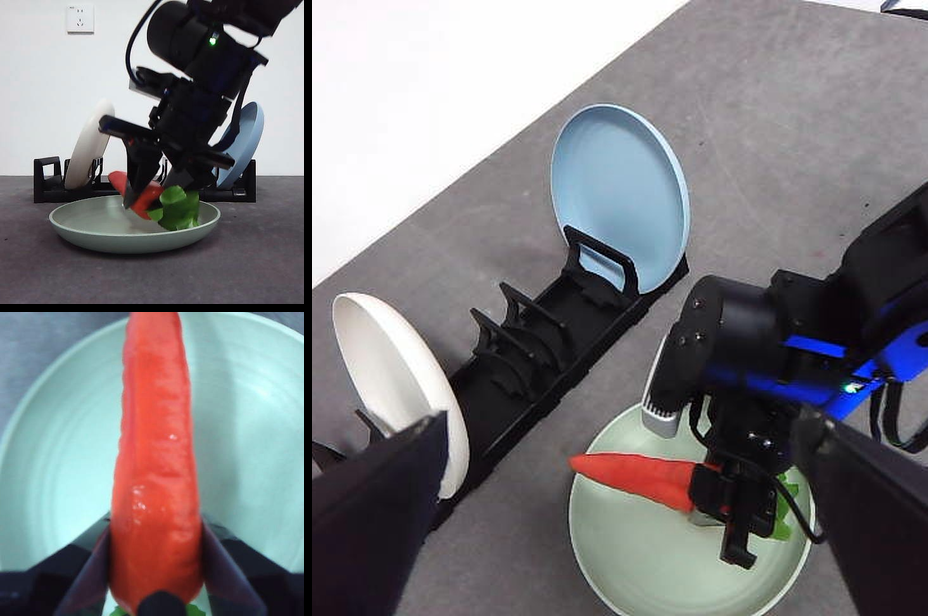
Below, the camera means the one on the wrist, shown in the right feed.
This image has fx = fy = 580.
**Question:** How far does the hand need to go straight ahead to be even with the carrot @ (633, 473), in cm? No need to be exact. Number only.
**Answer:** 23

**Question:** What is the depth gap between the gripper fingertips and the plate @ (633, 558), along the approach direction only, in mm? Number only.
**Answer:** 257

